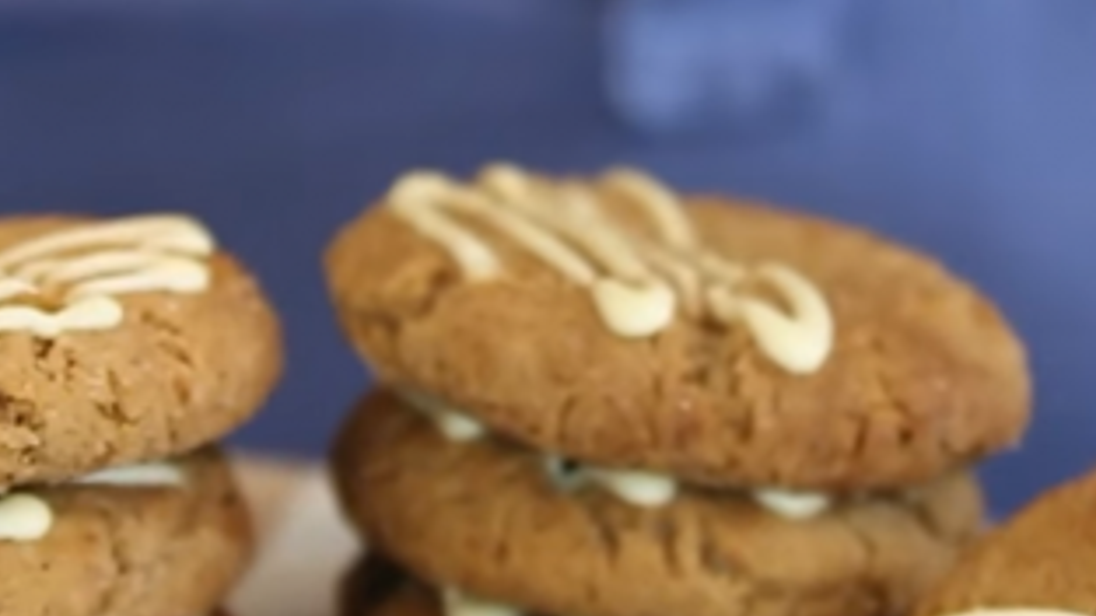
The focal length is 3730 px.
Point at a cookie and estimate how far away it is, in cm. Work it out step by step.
Position in the image: (677, 330)
Edges: (327, 260), (1027, 400)
Size in pixels = √((1027 - 327)² + (400 - 260)²) = 714 px
Real size ≈ 6.9 cm
Depth = focal length × real size / size in pixels = 3730 × 6.9 / 714 = 36.0 cm
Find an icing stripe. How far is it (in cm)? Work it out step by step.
Position in the image: (621, 257)
Edges: (397, 183), (831, 327)
Size in pixels = √((831 - 397)² + (327 - 183)²) = 457 px
Real size ≈ 4.5 cm
Depth = focal length × real size / size in pixels = 3730 × 4.5 / 457 = 36.7 cm
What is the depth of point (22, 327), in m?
0.33
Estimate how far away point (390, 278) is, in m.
0.37
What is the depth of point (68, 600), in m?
0.34
